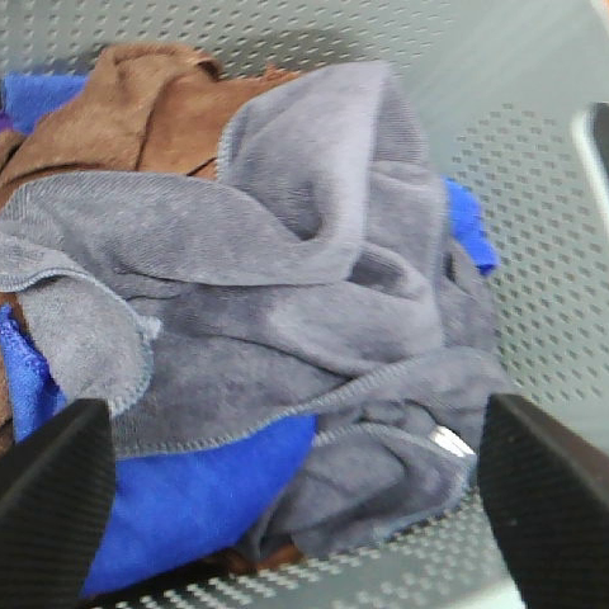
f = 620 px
[request] For the fingers to point straight at the blue cloth at 198,496, how much horizontal and vertical travel is needed (cm)?
[reply] 3.8 left, 10.2 down
[request] For the fingers to point straight at the small pale tag at 451,442, how much horizontal and vertical travel is needed (cm)?
[reply] 8.3 right, 12.3 down
[request] For the fingers to point straight at the brown cloth at 109,114, how much horizontal and vertical travel is needed (cm)?
[reply] 8.0 left, 4.1 up
[request] What is the lateral distance, with direction, from the gripper tips to the towel at 274,292 (cm)?
[reply] 0.7 left
[request] What is the depth gap between the gripper fingertips and the brown cloth at 109,114, along the approach direction only (cm)? Number only.
[reply] 18.7
